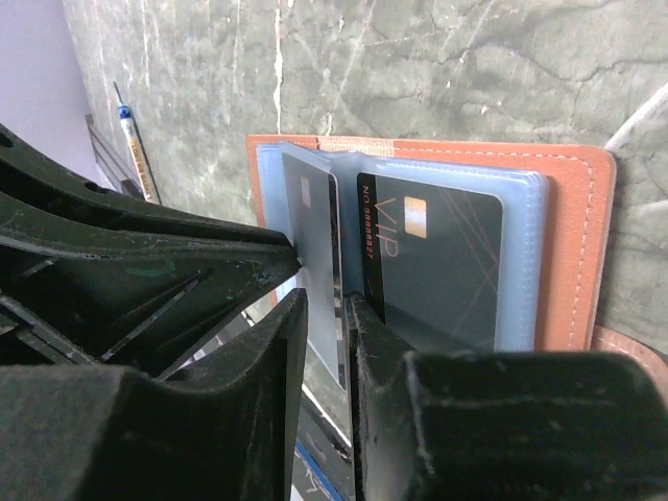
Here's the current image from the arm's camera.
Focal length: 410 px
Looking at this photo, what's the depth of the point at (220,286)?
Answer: ~7in
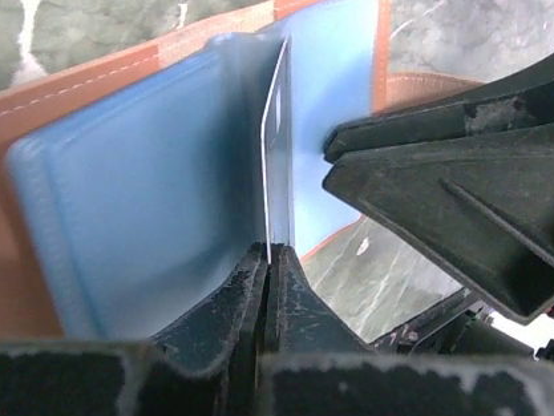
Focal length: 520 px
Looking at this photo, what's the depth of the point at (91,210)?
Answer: ~4in
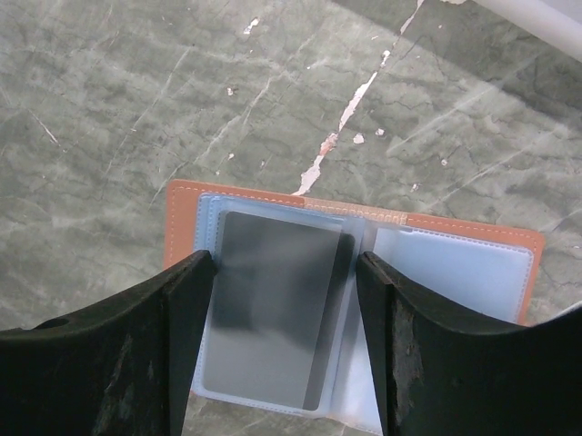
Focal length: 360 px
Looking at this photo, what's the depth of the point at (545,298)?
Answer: ~6in
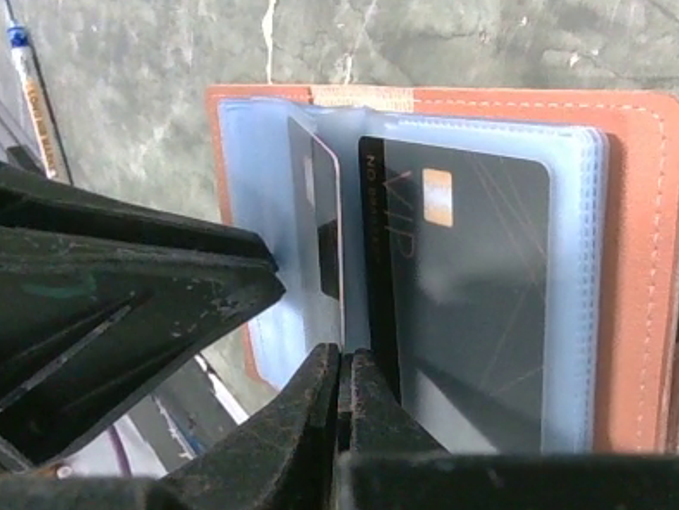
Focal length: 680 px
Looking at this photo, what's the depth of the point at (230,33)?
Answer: ~8in
